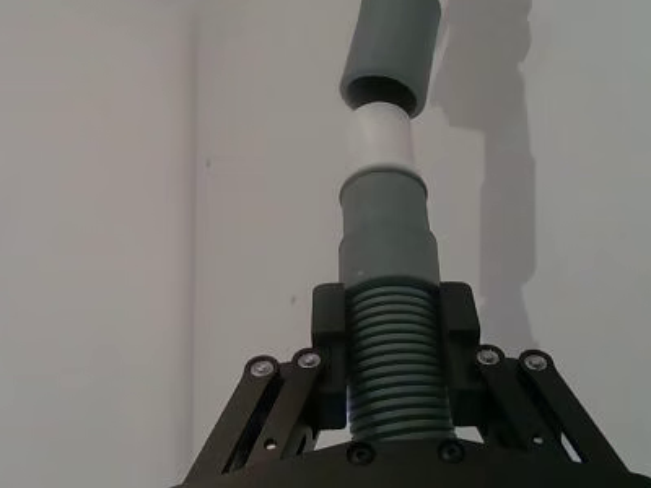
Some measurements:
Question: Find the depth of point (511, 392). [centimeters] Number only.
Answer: 13.6

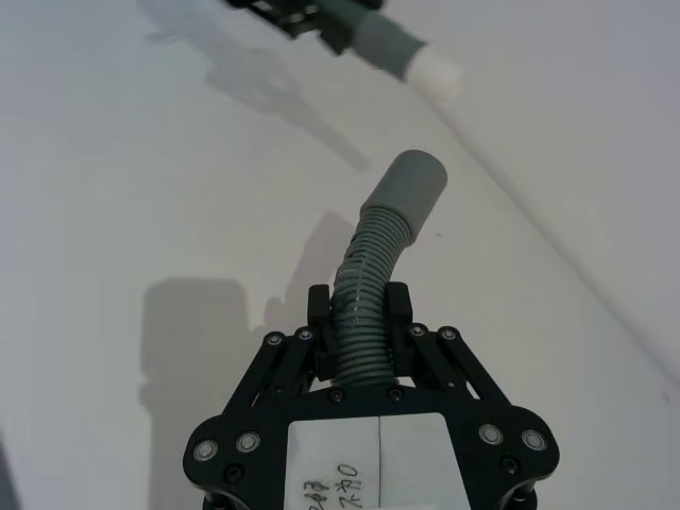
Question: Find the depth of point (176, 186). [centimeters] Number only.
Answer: 27.4

